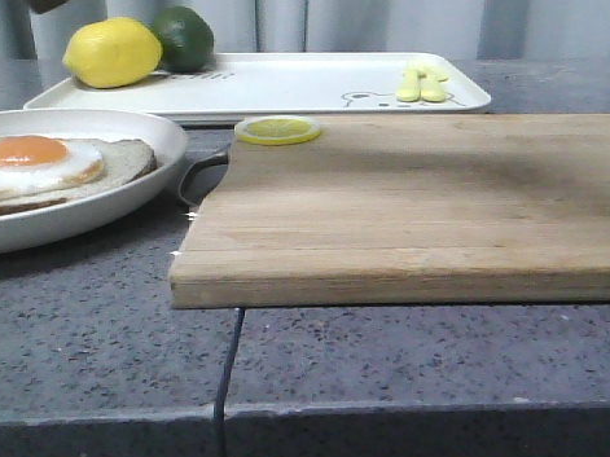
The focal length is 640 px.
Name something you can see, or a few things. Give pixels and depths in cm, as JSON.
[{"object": "yellow lemon", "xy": [110, 53], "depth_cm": 58.6}, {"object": "green lime", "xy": [187, 36], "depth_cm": 65.0}]
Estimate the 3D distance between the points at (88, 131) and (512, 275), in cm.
31.8
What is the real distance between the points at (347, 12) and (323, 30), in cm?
4.4
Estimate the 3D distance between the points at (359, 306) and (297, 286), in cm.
2.6
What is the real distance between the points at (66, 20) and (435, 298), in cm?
73.0
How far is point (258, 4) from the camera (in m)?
0.778
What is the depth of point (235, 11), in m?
0.760
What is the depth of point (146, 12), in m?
0.783
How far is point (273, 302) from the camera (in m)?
0.257
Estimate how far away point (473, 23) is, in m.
0.798
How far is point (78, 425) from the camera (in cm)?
20.2
